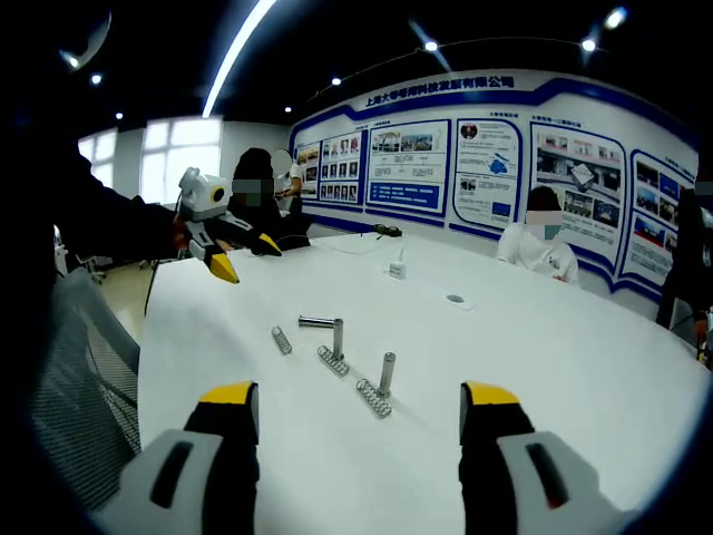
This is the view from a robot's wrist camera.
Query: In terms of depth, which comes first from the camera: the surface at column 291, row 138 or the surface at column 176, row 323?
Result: The surface at column 176, row 323.
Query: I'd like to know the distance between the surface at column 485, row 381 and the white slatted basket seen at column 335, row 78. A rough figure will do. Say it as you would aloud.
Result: Not in view.
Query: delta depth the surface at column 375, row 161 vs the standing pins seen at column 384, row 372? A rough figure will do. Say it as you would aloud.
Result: Two hundred forty-nine centimetres.
